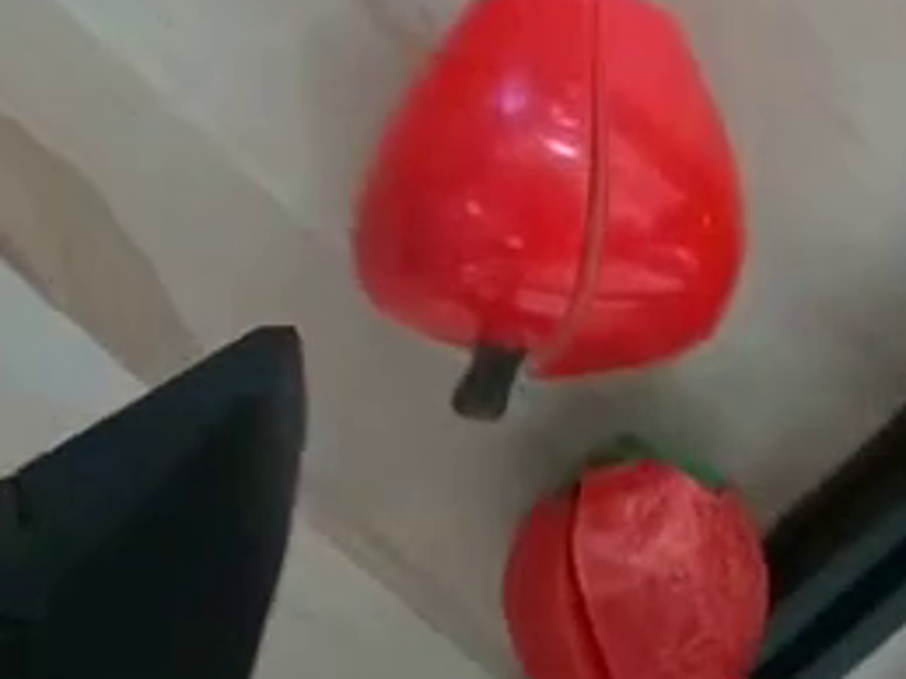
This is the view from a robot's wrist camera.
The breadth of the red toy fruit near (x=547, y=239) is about 5.6 centimeters.
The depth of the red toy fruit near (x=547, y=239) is 15.6 centimeters.
